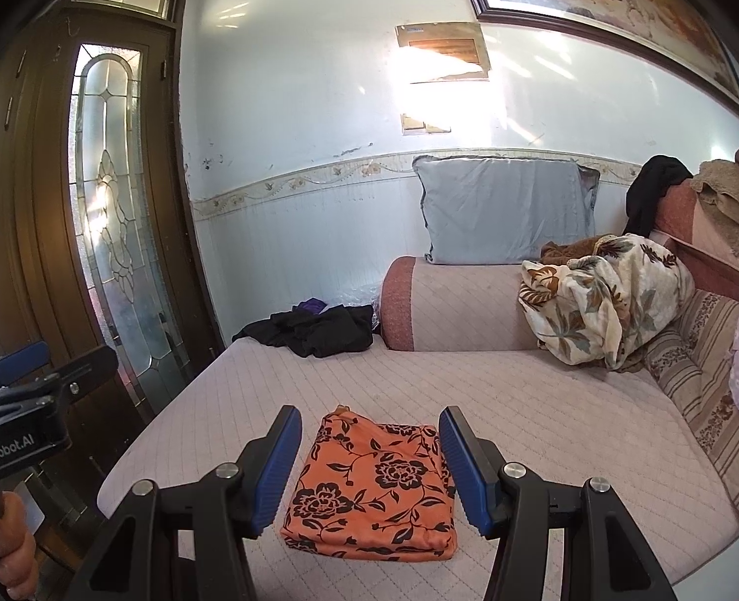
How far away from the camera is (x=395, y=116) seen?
974 millimetres

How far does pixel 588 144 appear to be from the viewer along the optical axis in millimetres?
827

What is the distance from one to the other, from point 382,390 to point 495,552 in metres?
0.451

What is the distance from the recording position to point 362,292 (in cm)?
114.3

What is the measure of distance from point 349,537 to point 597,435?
49.2 cm

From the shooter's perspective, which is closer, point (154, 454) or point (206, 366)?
point (154, 454)

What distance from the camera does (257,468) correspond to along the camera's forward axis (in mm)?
77

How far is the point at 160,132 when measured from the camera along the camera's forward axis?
938 millimetres

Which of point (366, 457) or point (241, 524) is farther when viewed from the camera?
point (366, 457)

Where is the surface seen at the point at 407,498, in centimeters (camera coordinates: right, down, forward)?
(5.3, 26.4, 34.7)

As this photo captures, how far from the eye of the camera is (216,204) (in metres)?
1.237

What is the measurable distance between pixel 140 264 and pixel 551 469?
1.368 meters

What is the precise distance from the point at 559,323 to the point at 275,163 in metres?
1.154

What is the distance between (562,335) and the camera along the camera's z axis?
2.185ft

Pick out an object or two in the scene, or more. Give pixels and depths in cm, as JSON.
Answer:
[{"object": "quilted pink sofa seat", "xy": [535, 417], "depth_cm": 52.4}, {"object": "crumpled black garment", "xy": [312, 330], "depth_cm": 88.8}, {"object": "bolster", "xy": [450, 302], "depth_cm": 85.8}, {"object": "floral blanket", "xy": [605, 298], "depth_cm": 58.1}]

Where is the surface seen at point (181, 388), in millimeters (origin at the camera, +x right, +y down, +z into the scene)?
(-806, 358, 1089)

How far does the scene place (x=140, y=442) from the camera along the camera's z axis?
20.82 inches

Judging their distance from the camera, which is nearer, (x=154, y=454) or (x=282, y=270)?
(x=154, y=454)
